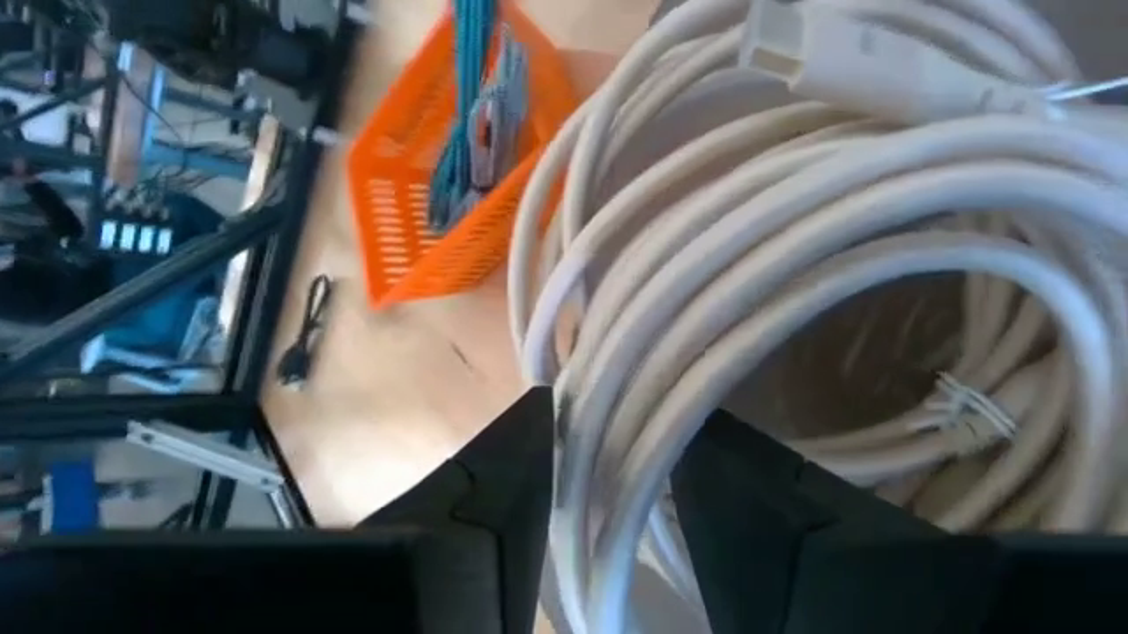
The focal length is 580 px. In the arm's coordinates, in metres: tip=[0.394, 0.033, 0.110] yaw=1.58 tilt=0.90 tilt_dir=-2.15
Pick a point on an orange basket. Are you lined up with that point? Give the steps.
Orange basket: pixel (420, 265)
Where the gripper would land if it went straight down: (617, 411)
Offset right in the picture ≈ -0.186 m
Offset up in the picture ≈ 0.059 m
Picture right, in the arm's axes = (cos(yaw), sin(yaw)) = (cos(1.58), sin(1.58)) = (-0.009, 1.000)
Picture up, in the arm's axes = (-sin(yaw), cos(yaw)) = (-1.000, -0.009)
Move = offset right × picture right + offset up × picture up = -0.186 × (-0.009, 1.000) + 0.059 × (-1.000, -0.009) = (-0.057, -0.187) m
Target = tip + move = (0.394, 0.033) + (-0.057, -0.187) = (0.337, -0.154) m
Distance to move = √((-0.057)² + (-0.187)²) = 0.195 m
Lined up (within 0.02 m)? 0.195 ≥ 0.02, so no
